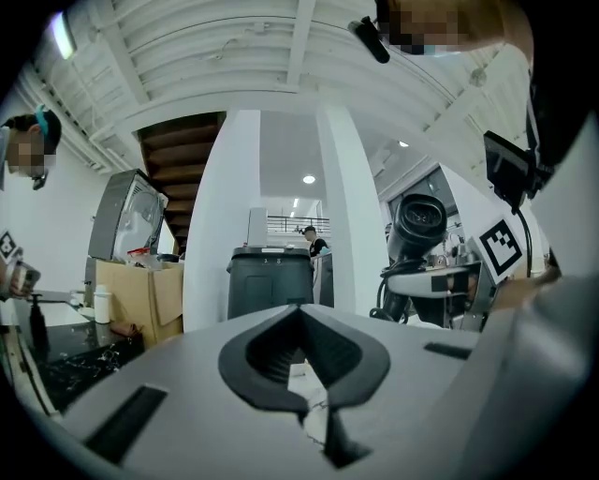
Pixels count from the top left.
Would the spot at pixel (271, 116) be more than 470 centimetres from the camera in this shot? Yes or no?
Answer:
no
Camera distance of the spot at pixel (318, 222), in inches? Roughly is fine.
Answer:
About 270 inches from the camera.
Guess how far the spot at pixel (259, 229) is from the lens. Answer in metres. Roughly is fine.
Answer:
I'd say 2.16 metres.
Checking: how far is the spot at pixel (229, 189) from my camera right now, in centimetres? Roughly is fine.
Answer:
117 centimetres or so.
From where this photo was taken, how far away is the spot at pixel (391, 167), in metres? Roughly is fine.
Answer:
Around 4.98 metres.
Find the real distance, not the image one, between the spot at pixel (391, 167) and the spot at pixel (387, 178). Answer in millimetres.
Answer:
It's about 696 millimetres.
